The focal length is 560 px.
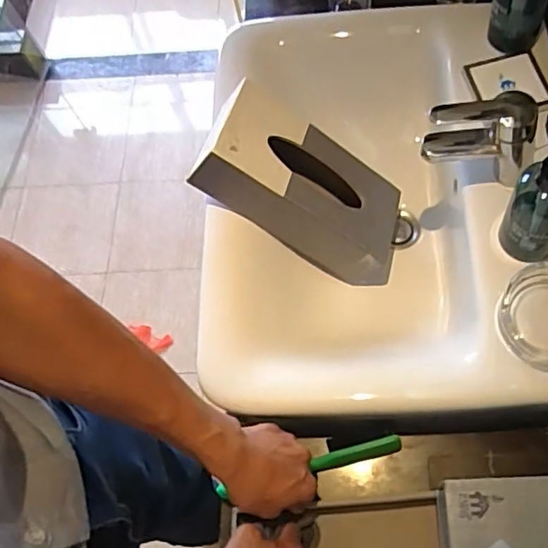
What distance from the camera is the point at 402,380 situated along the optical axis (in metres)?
0.574

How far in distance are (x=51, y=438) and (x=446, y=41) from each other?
679mm

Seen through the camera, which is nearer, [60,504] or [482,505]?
[60,504]

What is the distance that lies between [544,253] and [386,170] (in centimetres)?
28.3

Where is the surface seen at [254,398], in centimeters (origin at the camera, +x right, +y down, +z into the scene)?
(-1.8, 12.8, 57.4)

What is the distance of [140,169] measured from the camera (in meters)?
1.763

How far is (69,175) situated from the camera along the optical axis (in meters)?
1.963

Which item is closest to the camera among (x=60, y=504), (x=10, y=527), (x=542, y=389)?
(x=10, y=527)

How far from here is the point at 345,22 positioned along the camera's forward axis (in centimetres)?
77.0

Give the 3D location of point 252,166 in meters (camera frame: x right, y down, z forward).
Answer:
(-0.021, -0.115, 0.617)

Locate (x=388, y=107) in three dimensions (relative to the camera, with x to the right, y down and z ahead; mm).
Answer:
(165, -235, 785)

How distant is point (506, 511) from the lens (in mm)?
459

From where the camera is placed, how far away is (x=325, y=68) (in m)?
0.793

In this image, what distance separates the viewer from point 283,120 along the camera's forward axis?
657mm

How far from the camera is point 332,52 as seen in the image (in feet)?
2.583

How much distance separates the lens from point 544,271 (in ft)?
1.827

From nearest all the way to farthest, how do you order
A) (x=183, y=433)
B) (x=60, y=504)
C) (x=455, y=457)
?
(x=60, y=504), (x=183, y=433), (x=455, y=457)

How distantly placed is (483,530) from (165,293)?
127.0 cm

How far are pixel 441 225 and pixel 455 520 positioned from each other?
41.2 centimetres

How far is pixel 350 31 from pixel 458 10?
0.483 feet

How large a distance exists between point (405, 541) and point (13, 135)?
192.0 cm

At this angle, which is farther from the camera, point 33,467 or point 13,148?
point 13,148

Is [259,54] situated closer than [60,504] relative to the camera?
No
